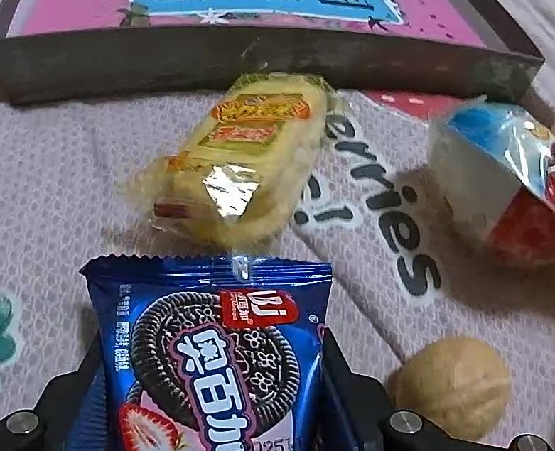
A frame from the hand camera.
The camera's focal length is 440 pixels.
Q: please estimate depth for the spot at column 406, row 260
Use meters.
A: Approx. 0.154 m
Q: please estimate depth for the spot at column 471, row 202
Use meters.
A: Approx. 0.139 m
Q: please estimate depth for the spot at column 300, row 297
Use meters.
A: Approx. 0.113 m
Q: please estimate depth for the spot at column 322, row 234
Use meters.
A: Approx. 0.154 m
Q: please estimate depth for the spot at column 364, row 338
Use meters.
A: Approx. 0.134 m
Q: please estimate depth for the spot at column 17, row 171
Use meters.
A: Approx. 0.145 m
